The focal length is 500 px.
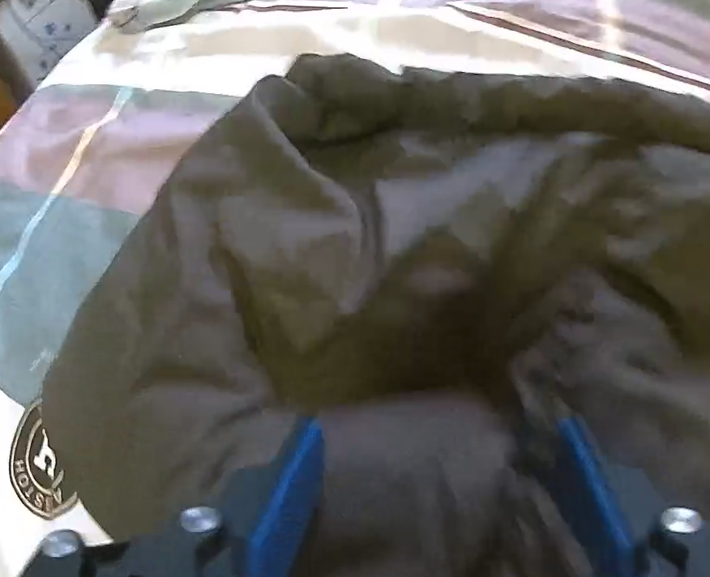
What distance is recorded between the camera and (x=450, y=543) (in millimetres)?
113

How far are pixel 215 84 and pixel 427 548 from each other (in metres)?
0.377

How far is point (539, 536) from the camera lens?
105mm

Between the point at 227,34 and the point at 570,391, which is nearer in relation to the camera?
the point at 570,391

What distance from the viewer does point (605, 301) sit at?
0.125 metres

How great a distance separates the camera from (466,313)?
134 mm

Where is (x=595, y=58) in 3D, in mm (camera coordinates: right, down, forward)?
(189, -191, 342)

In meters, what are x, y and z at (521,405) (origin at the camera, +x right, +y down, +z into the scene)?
(0.044, 0.032, 0.126)

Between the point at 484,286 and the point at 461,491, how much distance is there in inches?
2.19

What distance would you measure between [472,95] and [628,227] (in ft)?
0.242

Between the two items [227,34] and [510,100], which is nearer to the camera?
[510,100]

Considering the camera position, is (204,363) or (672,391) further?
(204,363)

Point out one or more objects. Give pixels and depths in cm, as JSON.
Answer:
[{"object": "olive-grey garment", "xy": [601, 284], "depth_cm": 12.7}, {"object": "bed", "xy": [34, 236], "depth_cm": 33.9}]

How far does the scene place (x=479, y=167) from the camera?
15.1 centimetres

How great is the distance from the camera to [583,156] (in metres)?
0.141

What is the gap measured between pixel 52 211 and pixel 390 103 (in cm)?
31.1

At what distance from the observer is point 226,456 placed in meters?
0.123

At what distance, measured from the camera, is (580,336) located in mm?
125
